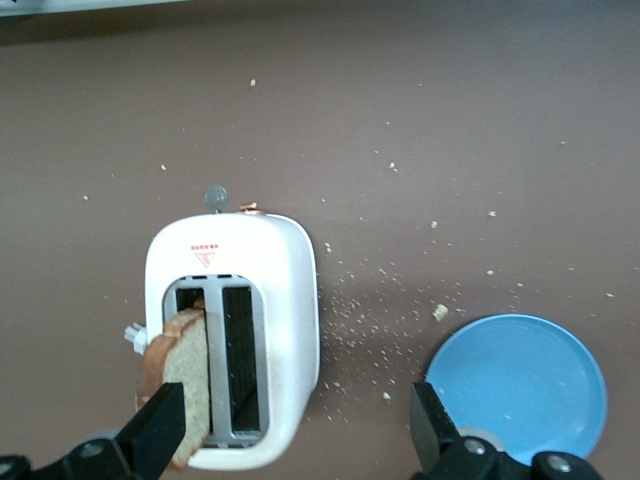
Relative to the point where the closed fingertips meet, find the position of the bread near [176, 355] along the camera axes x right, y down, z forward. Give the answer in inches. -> (-3.8, 0.8, 4.7)
